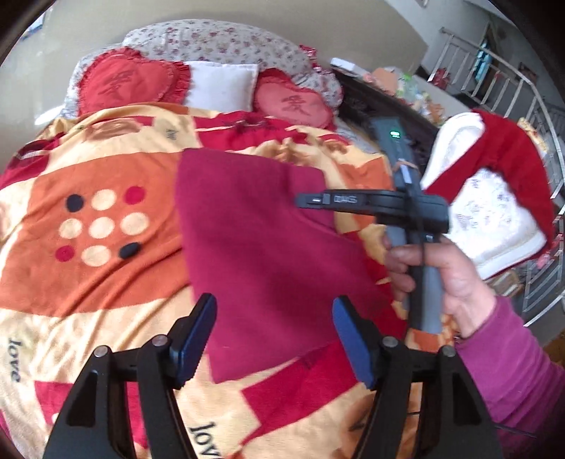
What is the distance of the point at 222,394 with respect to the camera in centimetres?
17.3

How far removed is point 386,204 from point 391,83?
5.072 feet

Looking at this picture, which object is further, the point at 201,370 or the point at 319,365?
the point at 319,365

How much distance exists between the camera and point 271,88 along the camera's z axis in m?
0.767

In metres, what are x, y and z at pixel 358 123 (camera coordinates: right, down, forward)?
(0.530, -0.734, 1.127)

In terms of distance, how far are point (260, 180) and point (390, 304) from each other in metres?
0.274

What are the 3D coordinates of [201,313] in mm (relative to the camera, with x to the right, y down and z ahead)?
(-35, 35, 97)

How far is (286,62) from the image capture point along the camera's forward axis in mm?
758

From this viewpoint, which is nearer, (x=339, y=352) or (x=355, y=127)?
(x=339, y=352)

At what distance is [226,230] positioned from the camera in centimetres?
22.2

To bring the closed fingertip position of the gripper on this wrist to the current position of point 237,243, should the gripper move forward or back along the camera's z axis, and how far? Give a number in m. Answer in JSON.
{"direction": "forward", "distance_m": 0.090}

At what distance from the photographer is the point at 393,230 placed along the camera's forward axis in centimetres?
18.8

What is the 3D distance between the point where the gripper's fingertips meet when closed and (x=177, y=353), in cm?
7.2

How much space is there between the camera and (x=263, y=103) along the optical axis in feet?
2.533

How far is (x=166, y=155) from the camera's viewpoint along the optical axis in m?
0.298

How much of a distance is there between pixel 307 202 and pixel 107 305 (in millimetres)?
265

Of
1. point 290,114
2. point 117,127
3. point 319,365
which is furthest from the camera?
point 290,114

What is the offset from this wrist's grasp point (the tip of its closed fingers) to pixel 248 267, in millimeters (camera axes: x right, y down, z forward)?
(-24, -9, 81)

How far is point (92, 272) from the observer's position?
193mm

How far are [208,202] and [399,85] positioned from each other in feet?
5.142

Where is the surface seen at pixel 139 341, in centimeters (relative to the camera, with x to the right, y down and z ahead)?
(-13.9, 10.4, 17.6)

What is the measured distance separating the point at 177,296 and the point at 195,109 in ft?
1.717

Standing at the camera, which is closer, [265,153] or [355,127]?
[265,153]

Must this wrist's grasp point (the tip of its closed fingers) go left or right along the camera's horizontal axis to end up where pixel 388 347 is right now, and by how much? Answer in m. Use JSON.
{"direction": "right", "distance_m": 0.047}

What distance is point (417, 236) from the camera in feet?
0.566

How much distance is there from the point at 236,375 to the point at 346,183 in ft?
1.336

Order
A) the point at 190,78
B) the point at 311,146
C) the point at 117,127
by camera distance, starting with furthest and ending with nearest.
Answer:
the point at 190,78 → the point at 311,146 → the point at 117,127
